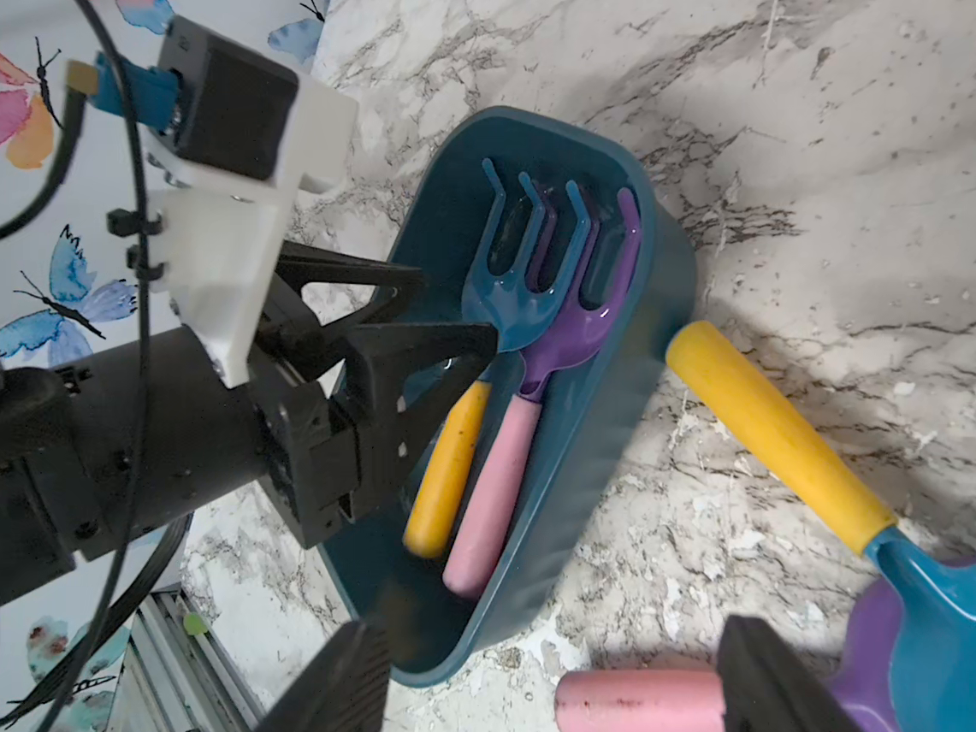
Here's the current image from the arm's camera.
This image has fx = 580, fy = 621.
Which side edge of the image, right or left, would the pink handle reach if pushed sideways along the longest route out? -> Left.
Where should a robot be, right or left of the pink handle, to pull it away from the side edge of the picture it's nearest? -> Left.
